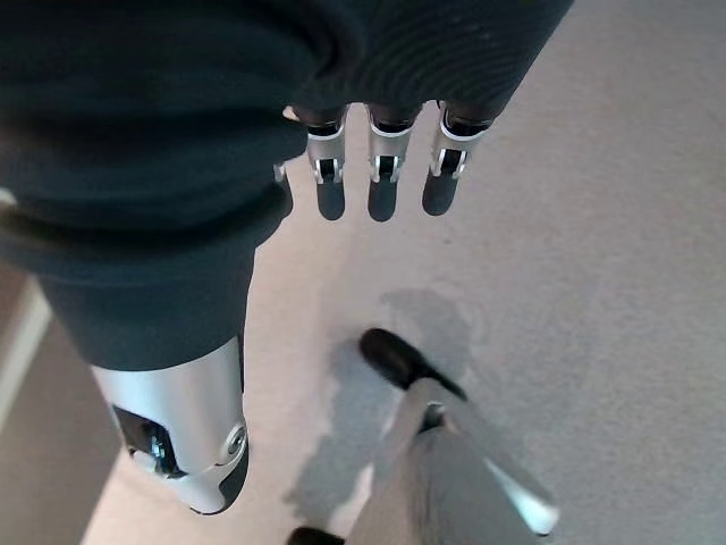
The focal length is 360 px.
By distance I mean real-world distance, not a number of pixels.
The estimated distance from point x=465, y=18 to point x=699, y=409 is 68.7 cm.
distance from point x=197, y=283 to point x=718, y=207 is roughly 77.2 cm
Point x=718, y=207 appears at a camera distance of 54.3 cm.
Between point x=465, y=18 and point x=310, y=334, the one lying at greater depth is point x=310, y=334.
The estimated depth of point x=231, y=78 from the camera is 6.0 cm.
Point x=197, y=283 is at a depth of 7.7 cm.
